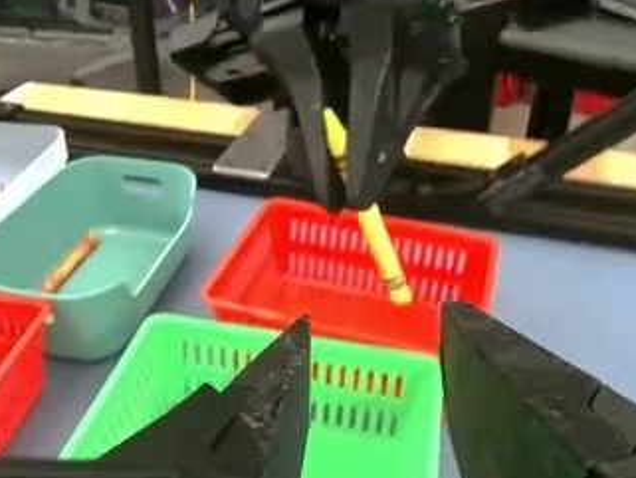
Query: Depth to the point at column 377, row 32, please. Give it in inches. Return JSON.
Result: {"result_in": 9.2}
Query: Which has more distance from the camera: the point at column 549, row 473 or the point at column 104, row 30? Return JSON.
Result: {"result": "point at column 104, row 30"}
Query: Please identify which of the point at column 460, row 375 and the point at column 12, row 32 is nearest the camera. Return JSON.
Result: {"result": "point at column 460, row 375"}
